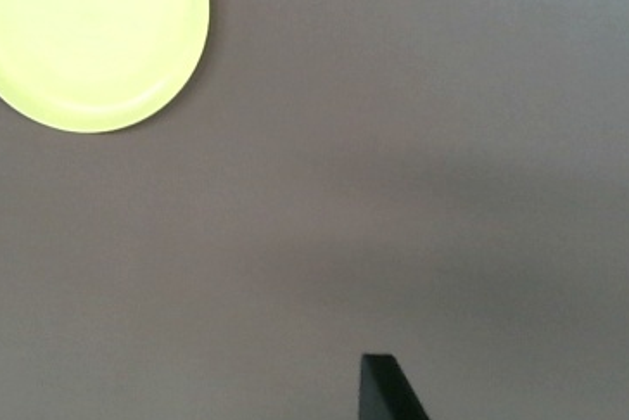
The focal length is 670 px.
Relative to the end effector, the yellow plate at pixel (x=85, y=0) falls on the left.
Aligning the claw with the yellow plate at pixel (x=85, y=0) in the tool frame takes 0.083 m to the left and 0.114 m up.
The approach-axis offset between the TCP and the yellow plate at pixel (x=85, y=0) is 0.353 m.
